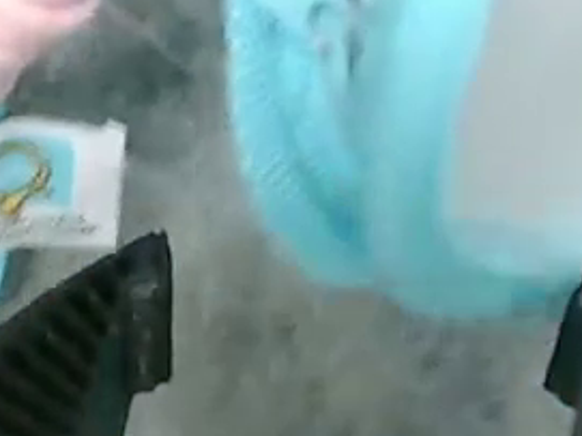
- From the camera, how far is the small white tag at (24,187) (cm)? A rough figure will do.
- Somewhere near 17 cm.
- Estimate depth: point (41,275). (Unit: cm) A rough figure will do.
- It's about 17 cm away.
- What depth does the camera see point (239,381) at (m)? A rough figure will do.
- Close to 0.19 m.
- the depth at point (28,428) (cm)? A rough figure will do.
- Roughly 10 cm from the viewpoint.
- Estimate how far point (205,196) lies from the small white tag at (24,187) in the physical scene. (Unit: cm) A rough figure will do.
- roughly 3 cm
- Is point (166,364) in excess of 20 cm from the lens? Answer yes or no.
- no
